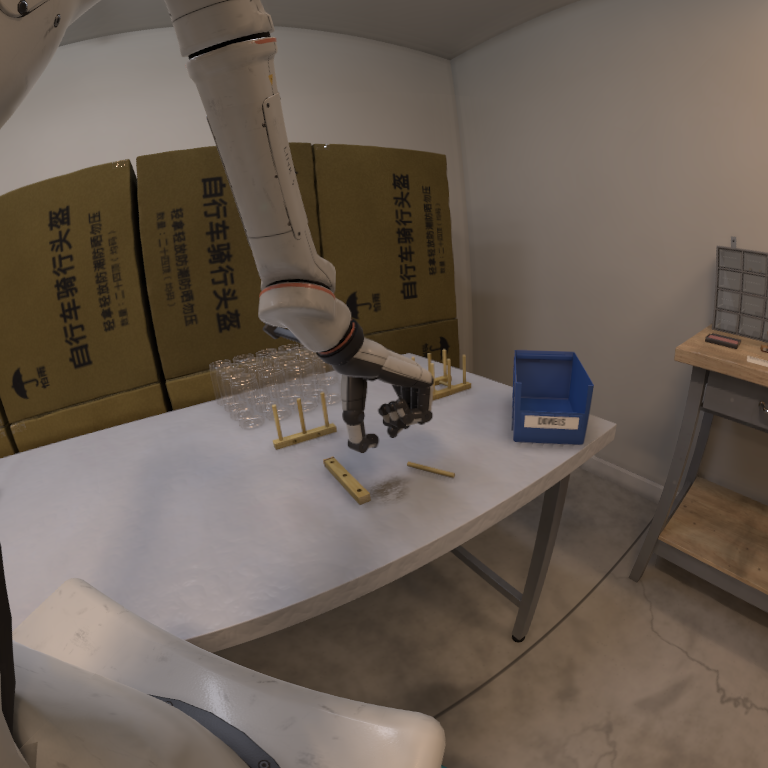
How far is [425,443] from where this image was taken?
0.72 m

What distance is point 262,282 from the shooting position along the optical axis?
15.02 inches

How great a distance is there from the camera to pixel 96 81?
890 mm

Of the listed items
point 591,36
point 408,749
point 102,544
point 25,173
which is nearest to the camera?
point 408,749

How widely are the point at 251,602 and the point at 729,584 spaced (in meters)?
1.35

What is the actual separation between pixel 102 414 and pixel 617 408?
208.0cm

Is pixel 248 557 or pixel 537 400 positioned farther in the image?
pixel 537 400

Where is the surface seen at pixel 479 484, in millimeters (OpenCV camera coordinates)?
(155, 163, 574)

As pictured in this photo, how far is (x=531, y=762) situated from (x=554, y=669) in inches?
12.41

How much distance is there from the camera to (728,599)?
776mm

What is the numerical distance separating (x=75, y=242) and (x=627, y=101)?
2.10m

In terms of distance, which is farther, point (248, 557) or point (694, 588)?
point (694, 588)

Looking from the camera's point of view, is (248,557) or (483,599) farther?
(483,599)

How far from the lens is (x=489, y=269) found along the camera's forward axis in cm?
206.3

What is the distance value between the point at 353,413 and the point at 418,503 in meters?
0.17

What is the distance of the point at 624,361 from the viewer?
1.46 m

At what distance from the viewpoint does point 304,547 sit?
46.6 cm

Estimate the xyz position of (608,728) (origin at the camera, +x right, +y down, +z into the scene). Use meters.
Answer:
(0.605, 0.929, 0.556)

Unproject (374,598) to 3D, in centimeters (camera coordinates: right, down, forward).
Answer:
(-3.4, 76.4, 117.4)

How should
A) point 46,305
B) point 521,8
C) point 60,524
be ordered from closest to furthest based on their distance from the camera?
point 60,524 → point 46,305 → point 521,8

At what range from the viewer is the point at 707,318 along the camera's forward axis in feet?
3.48

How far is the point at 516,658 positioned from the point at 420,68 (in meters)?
2.84

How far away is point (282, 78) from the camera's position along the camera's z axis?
1.33 meters
